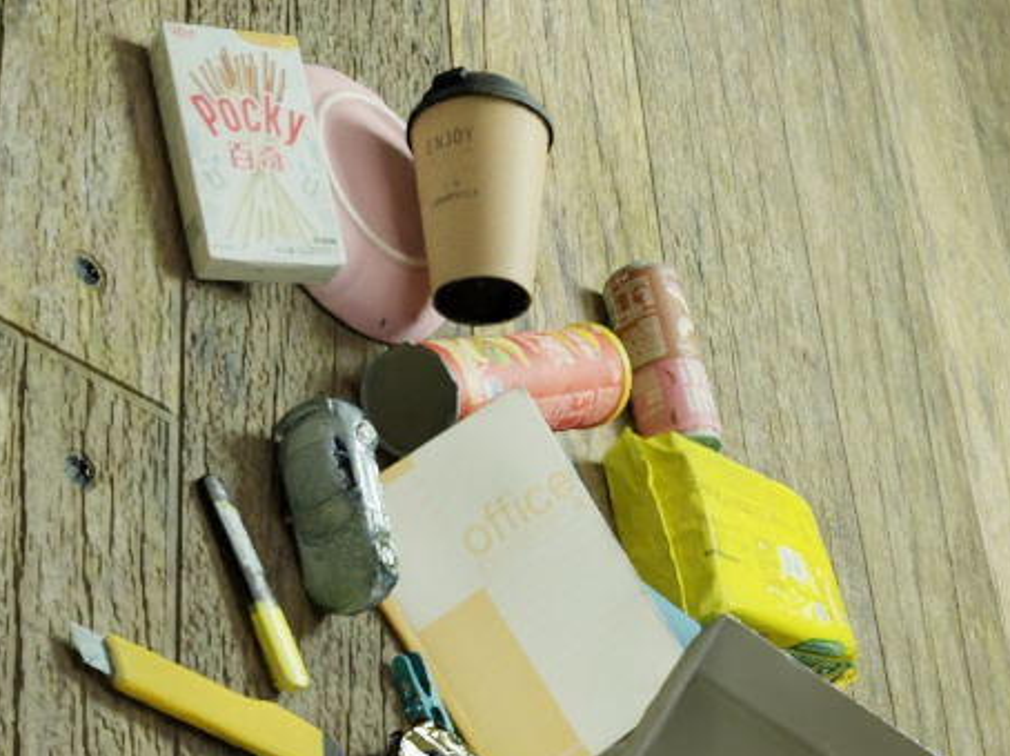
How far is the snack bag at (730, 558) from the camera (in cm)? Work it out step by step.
Edges: (622, 432), (853, 681)
Actual span ≈ 24.0 cm
Apparent span = √((853 - 622)² + (681 - 432)²) = 340 px
Focal length ≈ 2040 px
Depth = focal length · actual span / apparent span = 2040 · 24.0 / 340 = 144.0 cm
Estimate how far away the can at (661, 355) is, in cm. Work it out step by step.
Edges: (639, 262), (679, 434)
Actual span ≈ 12.7 cm
Apparent span = √((679 - 639)² + (434 - 262)²) = 177 px
Depth = focal length · actual span / apparent span = 2040 · 12.7 / 177 = 146.4 cm
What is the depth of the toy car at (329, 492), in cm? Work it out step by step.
Edges: (316, 398), (352, 615)
Actual span ≈ 11.9 cm
Apparent span = √((352 - 316)² + (615 - 398)²) = 220 px
Depth = focal length · actual span / apparent span = 2040 · 11.9 / 220 = 110.3 cm
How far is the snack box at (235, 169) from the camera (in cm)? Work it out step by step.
Edges: (222, 27), (273, 281)
Actual span ≈ 14.8 cm
Apparent span = √((273 - 222)² + (281 - 27)²) = 259 px
Depth = focal length · actual span / apparent span = 2040 · 14.8 / 259 = 116.6 cm
